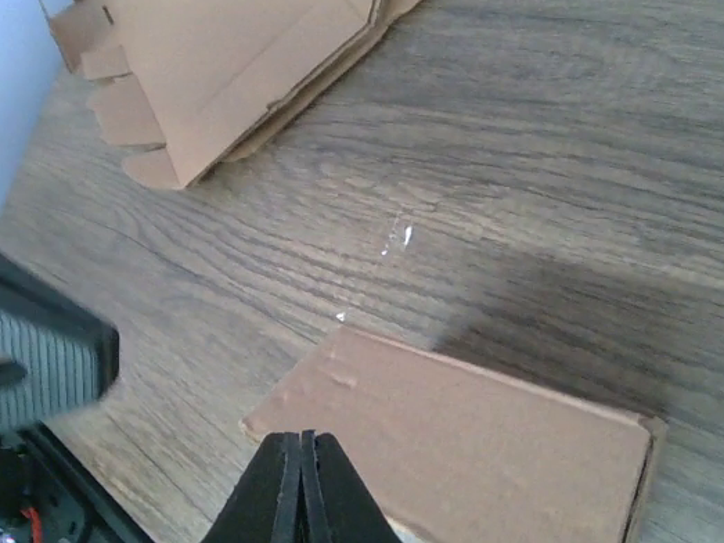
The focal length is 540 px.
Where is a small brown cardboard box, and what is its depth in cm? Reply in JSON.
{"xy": [517, 475], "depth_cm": 15.0}
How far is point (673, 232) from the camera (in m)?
0.243
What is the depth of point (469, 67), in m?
0.320
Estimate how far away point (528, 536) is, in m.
0.138
